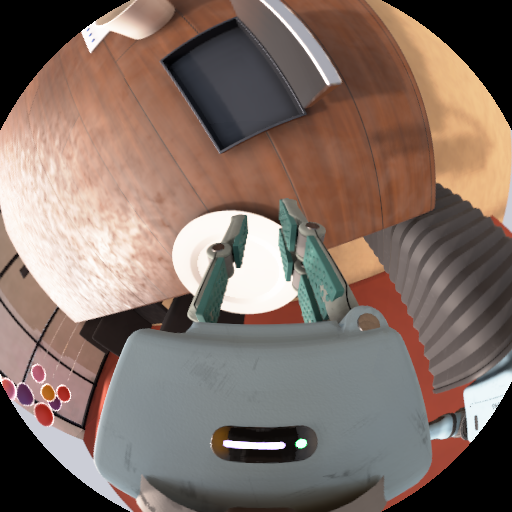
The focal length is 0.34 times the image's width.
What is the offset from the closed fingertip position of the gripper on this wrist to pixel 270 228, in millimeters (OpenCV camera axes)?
(19, -30, 161)

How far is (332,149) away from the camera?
20.8cm

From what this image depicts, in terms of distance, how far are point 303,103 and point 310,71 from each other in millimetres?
80

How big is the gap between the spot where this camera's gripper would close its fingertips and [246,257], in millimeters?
219

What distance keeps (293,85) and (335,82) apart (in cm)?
10.0

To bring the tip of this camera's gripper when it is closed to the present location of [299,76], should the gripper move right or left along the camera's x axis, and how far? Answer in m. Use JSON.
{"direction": "right", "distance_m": 0.034}

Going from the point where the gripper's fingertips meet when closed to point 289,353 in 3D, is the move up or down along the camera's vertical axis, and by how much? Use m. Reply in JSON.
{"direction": "down", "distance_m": 0.038}

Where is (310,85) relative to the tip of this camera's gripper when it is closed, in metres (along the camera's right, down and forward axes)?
(0.040, -0.126, -0.042)

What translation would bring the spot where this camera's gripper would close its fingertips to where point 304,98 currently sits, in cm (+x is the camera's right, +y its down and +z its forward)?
(4.6, -15.1, -0.7)

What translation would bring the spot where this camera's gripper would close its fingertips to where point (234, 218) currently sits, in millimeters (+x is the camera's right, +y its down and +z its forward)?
(-23, -13, 2)

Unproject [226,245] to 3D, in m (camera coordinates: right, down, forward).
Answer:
(-0.017, -0.006, 0.099)

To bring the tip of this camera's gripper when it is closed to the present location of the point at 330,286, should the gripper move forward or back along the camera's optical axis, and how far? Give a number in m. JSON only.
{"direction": "back", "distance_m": 0.073}

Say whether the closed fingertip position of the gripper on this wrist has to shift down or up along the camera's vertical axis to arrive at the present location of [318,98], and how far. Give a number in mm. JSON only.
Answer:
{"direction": "up", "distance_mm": 127}

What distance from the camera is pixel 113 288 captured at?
50.4 centimetres

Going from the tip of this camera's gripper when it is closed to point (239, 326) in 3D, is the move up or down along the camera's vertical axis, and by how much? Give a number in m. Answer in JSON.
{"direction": "down", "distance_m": 0.036}

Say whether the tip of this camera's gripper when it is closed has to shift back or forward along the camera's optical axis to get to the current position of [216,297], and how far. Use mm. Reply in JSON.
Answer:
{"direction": "back", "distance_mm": 51}

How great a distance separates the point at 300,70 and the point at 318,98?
0.106 ft

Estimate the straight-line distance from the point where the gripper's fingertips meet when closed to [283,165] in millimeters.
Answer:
165

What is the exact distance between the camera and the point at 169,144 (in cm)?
21.6

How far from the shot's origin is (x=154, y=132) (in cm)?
20.0
